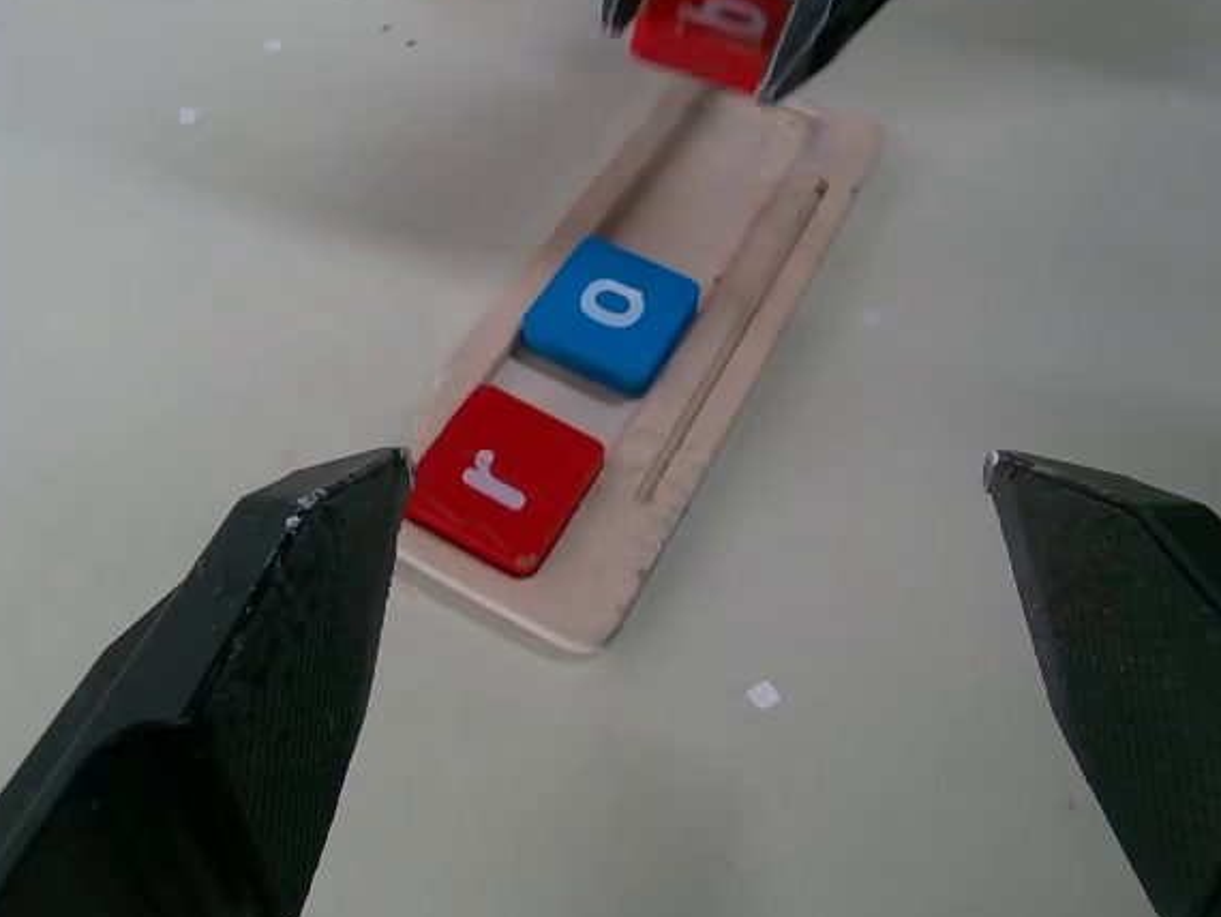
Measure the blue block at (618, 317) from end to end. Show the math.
Physical span ≈ 3.2 cm
Opposite edges: (549, 285), (675, 345)
Span in pixels = √((675 − 549)² + (345 − 285)²) = 140 px
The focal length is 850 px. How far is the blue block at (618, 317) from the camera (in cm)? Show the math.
Depth = focal length × physical span / span in pixels = 850 × 3.2 / 140 = 19.4 cm
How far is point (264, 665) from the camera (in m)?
0.07
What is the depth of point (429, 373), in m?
0.19
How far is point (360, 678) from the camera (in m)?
0.09
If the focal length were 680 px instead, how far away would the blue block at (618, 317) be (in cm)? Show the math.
Depth = focal length × physical span / span in pixels = 680 × 3.2 / 140 = 15.5 cm
